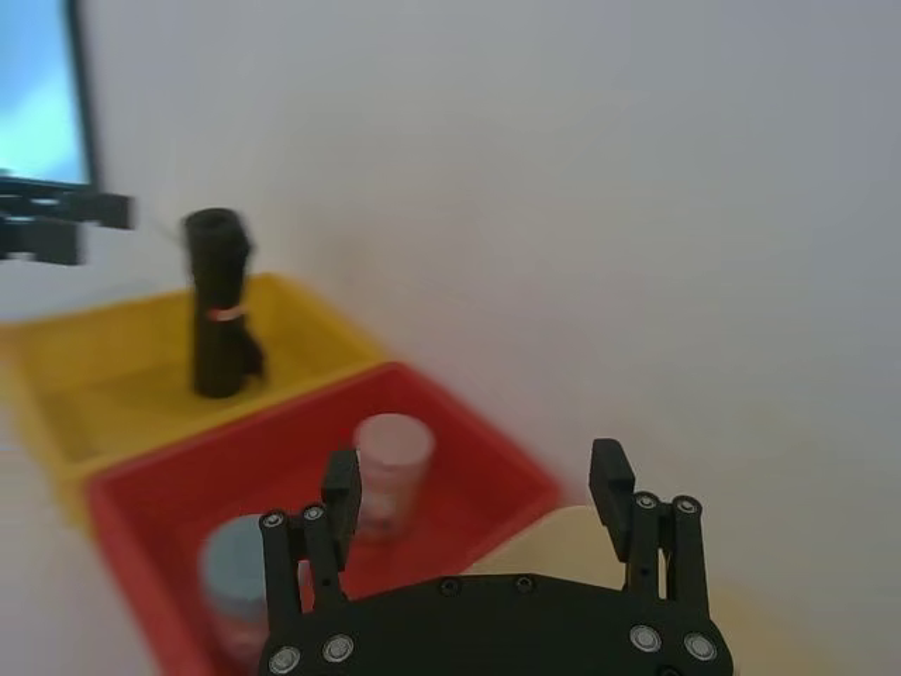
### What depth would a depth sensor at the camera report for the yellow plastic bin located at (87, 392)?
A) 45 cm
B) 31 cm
A)

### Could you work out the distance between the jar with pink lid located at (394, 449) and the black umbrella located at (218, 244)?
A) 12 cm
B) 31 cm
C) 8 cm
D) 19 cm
D)

